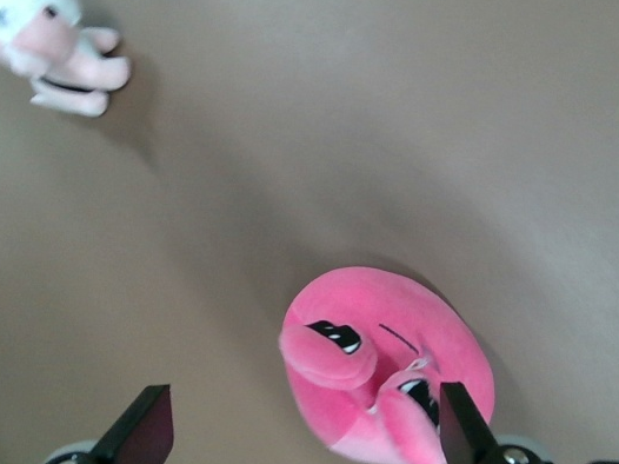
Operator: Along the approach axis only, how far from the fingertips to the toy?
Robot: 116 millimeters or so.
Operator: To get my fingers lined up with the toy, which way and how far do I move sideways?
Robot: Just about 47 millimeters to the right.
